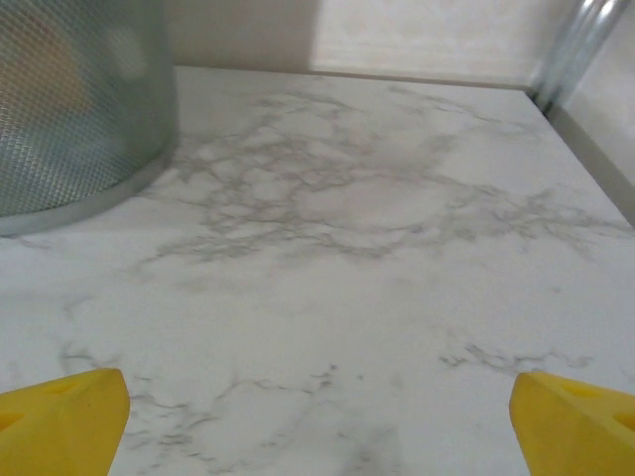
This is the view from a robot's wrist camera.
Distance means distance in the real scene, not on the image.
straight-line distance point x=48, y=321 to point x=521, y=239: 32.5 cm
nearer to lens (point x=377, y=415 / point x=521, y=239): point x=377, y=415
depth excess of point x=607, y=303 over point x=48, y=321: 5.3 cm
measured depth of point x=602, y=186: 41.6 cm
